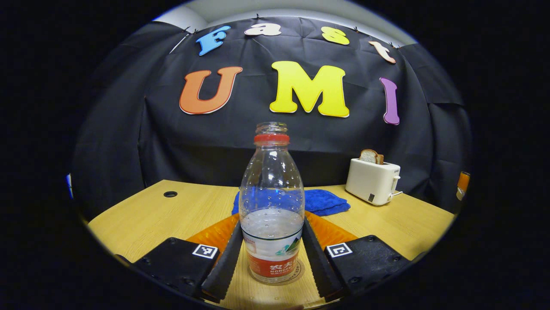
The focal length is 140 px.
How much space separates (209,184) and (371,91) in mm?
878

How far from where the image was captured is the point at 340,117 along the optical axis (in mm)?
481

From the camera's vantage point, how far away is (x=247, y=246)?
0.326 ft

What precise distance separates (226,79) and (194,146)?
0.335m

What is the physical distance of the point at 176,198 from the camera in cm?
33.7

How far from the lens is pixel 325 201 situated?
34.8 cm

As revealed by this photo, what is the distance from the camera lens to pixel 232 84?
455mm

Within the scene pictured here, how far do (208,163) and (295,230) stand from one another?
46.4 centimetres

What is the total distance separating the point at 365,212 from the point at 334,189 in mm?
201

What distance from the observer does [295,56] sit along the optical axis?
1.460ft

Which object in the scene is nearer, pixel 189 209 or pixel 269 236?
pixel 269 236

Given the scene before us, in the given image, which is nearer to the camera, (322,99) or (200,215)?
(200,215)

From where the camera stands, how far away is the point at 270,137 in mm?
96

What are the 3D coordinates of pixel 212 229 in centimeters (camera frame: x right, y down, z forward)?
(-5.2, 6.9, 9.4)

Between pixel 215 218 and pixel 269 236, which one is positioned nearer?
pixel 269 236

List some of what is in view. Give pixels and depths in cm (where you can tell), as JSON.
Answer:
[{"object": "wooden table", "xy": [142, 219]}, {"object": "round brown coaster", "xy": [300, 272]}, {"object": "clear water bottle", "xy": [272, 215]}, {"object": "white toaster", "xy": [372, 180], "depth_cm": 35.6}, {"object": "folded blue cloth", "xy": [324, 202], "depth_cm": 34.3}]

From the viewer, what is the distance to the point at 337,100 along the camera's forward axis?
0.472 metres

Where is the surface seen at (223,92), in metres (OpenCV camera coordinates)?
(-0.196, -0.287, 0.455)
